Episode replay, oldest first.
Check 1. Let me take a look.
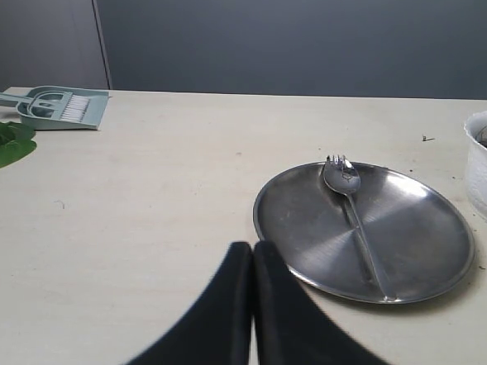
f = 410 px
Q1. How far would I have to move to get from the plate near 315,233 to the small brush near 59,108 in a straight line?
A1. 418 millimeters

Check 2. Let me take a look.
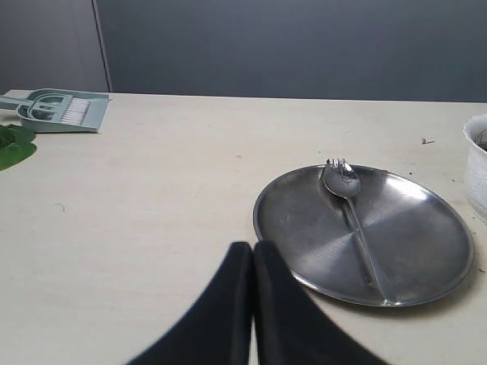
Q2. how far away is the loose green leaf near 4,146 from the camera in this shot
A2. 524 millimeters

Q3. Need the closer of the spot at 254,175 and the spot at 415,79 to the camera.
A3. The spot at 254,175

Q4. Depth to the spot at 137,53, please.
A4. 1001 millimeters

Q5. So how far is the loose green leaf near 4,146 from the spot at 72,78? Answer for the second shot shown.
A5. 597 millimeters

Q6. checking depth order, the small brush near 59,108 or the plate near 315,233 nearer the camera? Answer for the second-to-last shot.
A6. The plate

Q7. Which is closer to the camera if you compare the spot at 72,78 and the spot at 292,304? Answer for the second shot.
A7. The spot at 292,304

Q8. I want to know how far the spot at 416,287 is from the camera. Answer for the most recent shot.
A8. 343 millimeters

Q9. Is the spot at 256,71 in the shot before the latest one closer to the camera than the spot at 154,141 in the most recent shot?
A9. No

